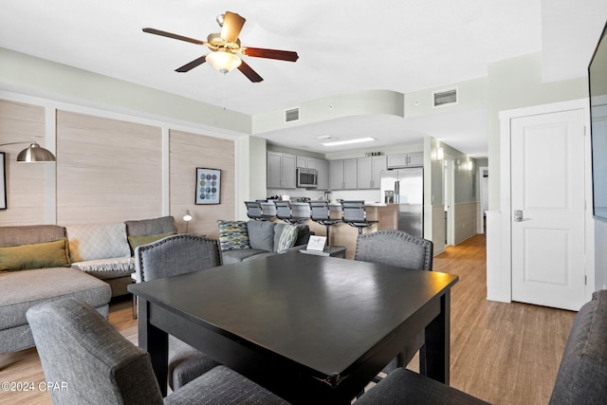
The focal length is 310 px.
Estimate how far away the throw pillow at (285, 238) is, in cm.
375.8
